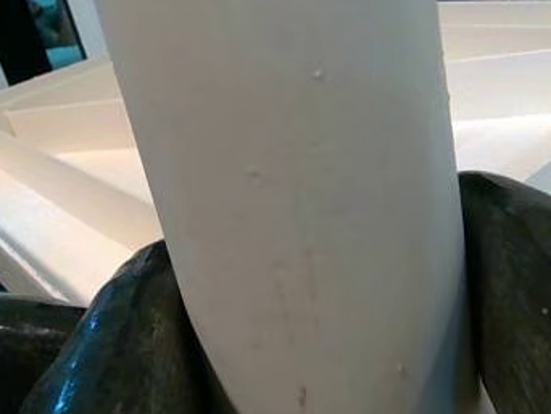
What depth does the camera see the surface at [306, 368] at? 7.0 cm
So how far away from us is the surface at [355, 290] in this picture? 6.7 cm
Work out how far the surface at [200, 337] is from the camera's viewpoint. 7.3 cm
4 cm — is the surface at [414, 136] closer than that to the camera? No
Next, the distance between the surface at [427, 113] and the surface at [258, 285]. 2.5 cm
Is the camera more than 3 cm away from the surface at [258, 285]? Yes
